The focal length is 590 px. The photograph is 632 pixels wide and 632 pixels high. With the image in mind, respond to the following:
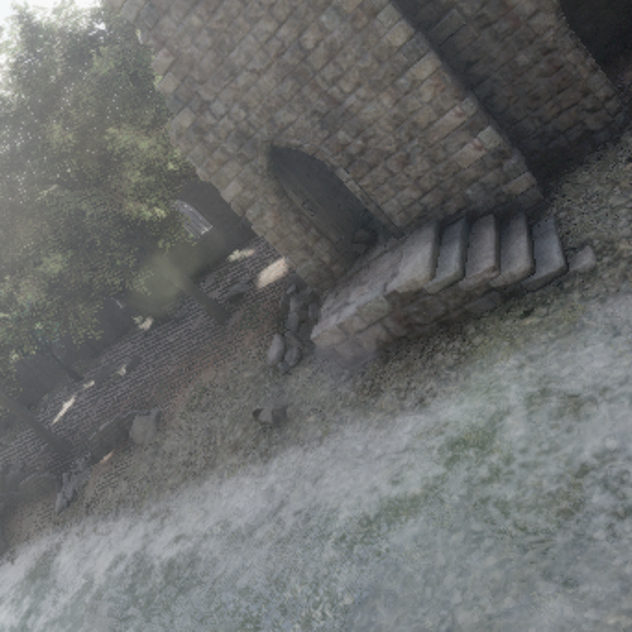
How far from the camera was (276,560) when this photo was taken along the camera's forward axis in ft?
40.5

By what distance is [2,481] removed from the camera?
84.1 feet

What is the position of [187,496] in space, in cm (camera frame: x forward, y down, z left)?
(1619, 504, 369)

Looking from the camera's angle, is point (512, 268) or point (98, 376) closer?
point (512, 268)

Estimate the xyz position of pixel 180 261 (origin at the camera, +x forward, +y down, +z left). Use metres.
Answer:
(34.27, -3.22, 8.26)

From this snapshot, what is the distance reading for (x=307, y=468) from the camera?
1365 cm

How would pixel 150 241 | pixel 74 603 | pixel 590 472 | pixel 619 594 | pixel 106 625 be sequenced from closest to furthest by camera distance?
1. pixel 619 594
2. pixel 590 472
3. pixel 106 625
4. pixel 74 603
5. pixel 150 241

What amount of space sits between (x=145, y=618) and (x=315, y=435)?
6163 mm

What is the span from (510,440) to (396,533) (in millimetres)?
2593

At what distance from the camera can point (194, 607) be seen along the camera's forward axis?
13130 mm

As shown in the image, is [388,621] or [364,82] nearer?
[388,621]

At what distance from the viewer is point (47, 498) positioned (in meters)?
22.9

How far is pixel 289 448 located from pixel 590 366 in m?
6.97

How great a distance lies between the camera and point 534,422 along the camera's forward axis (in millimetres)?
10609

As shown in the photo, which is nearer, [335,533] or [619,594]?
[619,594]

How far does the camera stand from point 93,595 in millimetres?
16285

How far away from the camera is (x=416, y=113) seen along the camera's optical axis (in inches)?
524

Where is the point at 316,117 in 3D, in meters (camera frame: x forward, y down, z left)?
(13.79, -4.59, 0.08)

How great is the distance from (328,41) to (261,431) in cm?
955

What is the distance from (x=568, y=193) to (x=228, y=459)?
1048 cm

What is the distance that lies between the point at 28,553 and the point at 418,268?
18.4 meters

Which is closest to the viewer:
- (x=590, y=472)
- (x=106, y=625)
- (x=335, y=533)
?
(x=590, y=472)

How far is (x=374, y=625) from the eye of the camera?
992 centimetres
